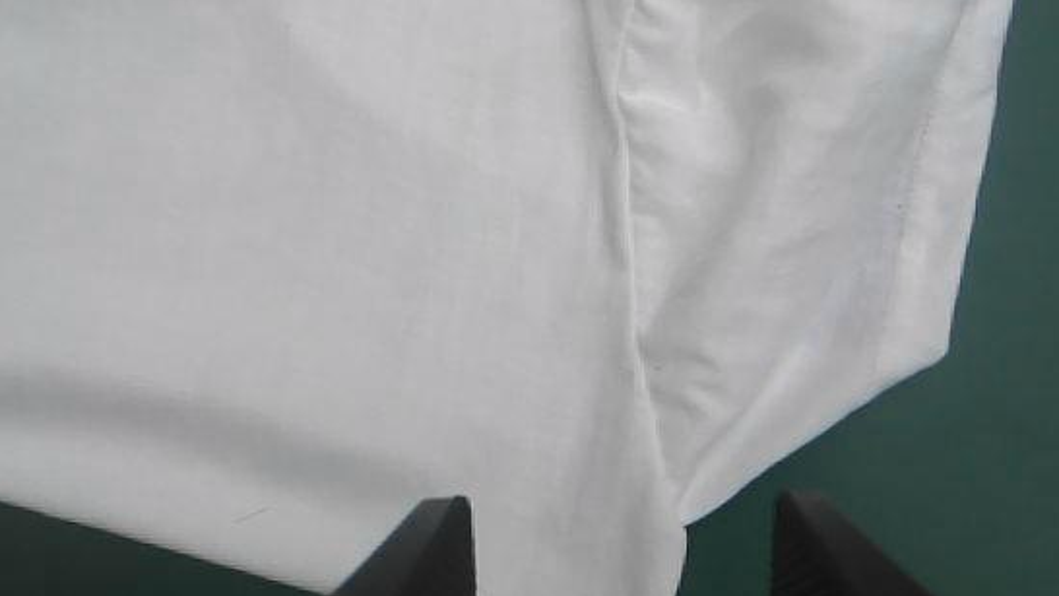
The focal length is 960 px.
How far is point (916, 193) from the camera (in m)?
0.287
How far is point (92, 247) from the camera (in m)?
0.305
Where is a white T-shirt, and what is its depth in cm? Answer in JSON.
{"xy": [536, 202], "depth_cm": 29.5}
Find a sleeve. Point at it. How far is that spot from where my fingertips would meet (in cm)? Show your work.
Where the fingertips would meet: pixel (611, 564), depth ~ 12.2 cm
Sleeve: pixel (811, 47), depth ~ 26.0 cm
Forward = object depth - fingertip depth = 26.0 - 12.2 = 13.8 cm
Right of the fingertips ~ 5.6 cm
Down from the fingertips ~ -10.4 cm
Straight-line distance = sqrt(forward**2 + right**2 + down**2) = sqrt(13.8**2 + 5.6**2 + (-10.4)**2) = 18.2 cm
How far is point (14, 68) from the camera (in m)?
0.309
